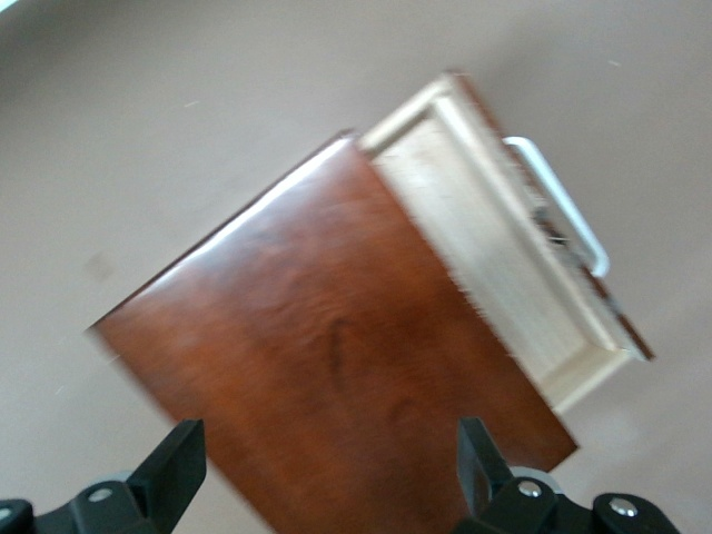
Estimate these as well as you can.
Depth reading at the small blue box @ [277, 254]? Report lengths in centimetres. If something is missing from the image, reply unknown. unknown
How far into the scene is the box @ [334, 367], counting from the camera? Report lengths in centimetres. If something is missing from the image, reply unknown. 35.3 cm
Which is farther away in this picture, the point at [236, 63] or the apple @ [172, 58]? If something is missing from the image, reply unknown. unknown
